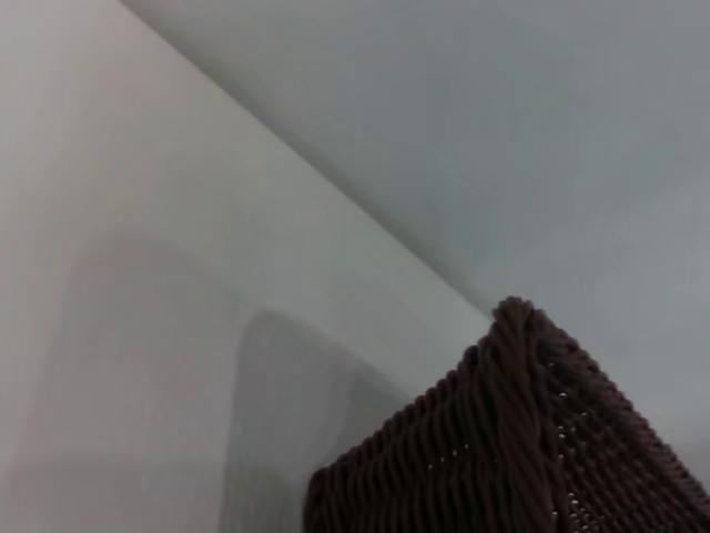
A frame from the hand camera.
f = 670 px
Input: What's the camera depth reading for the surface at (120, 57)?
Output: 287 mm
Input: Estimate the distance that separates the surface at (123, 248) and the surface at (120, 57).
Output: 95 mm
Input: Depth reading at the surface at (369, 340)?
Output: 352 mm
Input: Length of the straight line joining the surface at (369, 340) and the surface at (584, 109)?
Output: 175 mm
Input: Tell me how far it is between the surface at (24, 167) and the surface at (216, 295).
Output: 84 mm
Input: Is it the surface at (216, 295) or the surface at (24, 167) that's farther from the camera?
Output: The surface at (216, 295)
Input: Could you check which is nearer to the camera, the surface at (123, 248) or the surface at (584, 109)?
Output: The surface at (123, 248)
